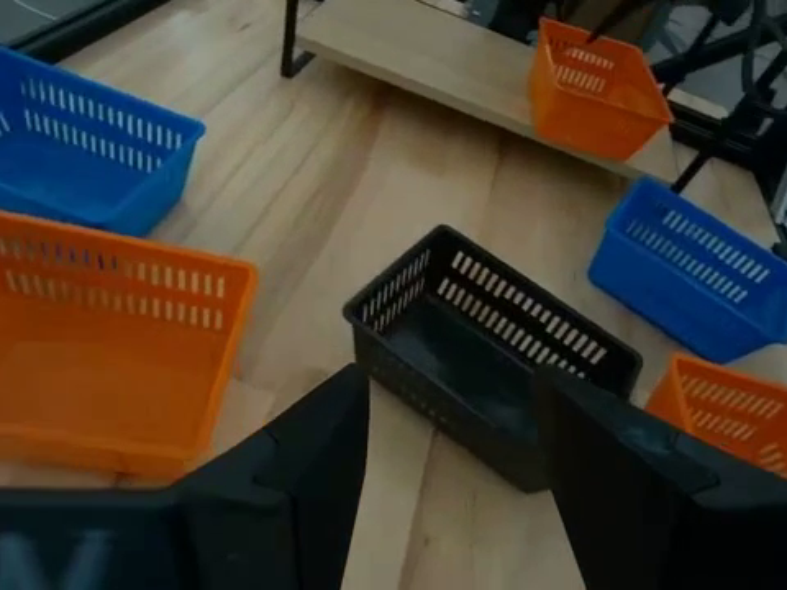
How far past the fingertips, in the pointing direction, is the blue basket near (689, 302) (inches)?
11 inches.
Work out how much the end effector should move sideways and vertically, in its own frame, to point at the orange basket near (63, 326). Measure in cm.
21 centimetres left and 6 centimetres down.
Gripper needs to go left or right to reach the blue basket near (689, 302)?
Right.
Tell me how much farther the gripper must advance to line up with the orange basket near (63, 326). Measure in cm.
18 centimetres.
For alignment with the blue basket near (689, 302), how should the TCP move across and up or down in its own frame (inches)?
8 inches right and 3 inches down.
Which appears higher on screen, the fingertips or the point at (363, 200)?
The point at (363, 200).
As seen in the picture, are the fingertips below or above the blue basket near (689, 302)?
Below.
